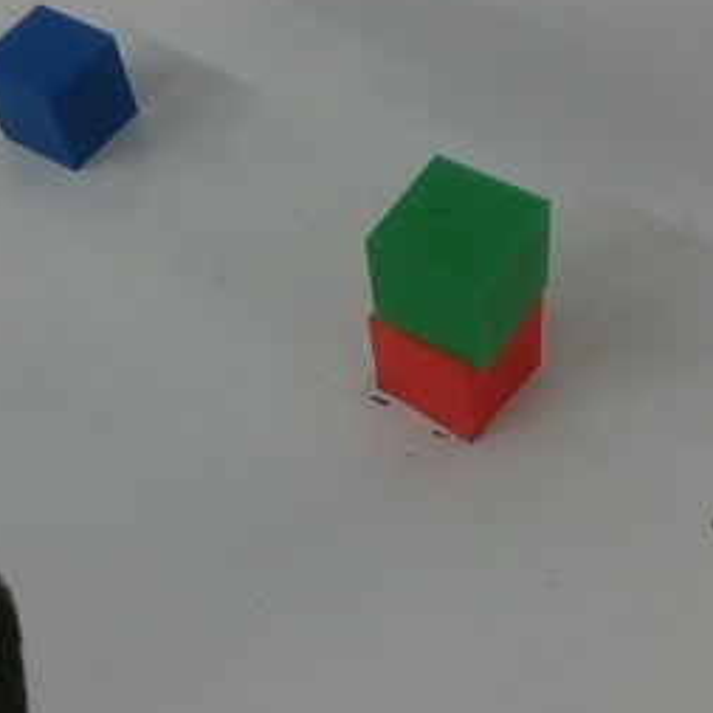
Would taping a card over the right half of the image leave the blue cube at [46, 69] mostly uncovered? -> Yes
Panning which way, left or right, would be a mistake if you want the blue cube at [46, 69] centred in the shot? -> Right
